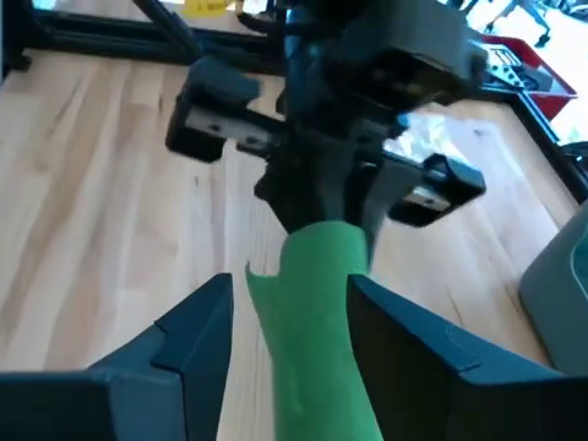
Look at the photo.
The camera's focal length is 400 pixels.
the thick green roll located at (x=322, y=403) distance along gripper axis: 0.8 inches
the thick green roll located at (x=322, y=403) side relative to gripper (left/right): right
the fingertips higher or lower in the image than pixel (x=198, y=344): higher
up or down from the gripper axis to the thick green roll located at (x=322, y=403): down
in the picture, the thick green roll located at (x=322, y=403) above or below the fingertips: below
